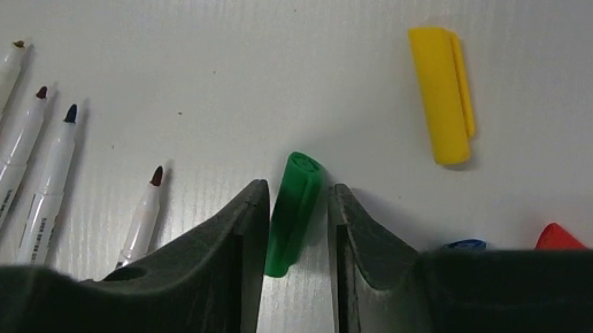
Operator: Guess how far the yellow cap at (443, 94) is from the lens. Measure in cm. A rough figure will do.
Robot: Its depth is about 13 centimeters.
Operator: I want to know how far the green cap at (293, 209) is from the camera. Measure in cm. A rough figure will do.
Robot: About 15 centimeters.
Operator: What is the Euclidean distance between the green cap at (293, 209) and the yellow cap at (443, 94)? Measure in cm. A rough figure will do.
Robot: I'd say 6 centimeters.
